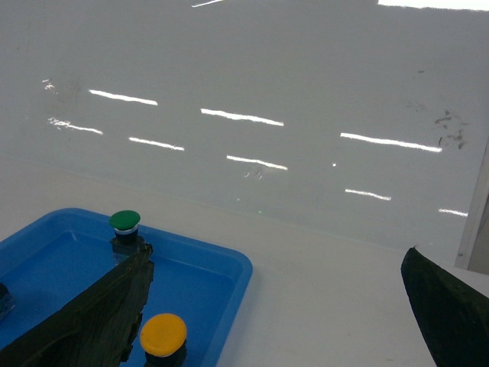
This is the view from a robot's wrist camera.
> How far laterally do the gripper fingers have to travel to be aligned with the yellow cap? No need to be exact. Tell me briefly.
Roughly 0.08 metres to the left for the yellow cap.
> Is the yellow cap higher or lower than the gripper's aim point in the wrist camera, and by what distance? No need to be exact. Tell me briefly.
Target offset 0.16 metres down.
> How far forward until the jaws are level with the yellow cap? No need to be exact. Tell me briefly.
Roughly 0.08 metres ahead of the tips.
